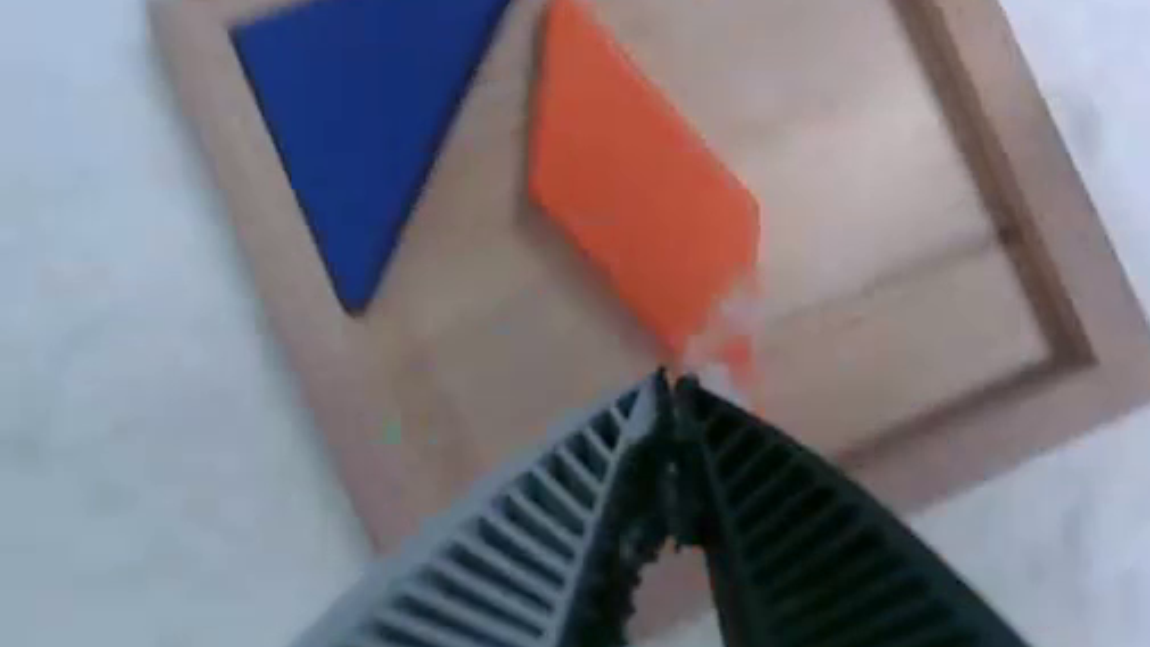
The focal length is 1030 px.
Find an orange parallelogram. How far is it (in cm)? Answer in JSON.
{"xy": [643, 187], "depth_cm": 14.8}
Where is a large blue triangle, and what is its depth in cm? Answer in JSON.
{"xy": [376, 89], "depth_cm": 14.0}
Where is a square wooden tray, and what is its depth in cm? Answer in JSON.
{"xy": [1030, 167], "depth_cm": 15.0}
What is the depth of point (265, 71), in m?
0.14
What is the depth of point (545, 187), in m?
0.15
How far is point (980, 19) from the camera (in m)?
0.15
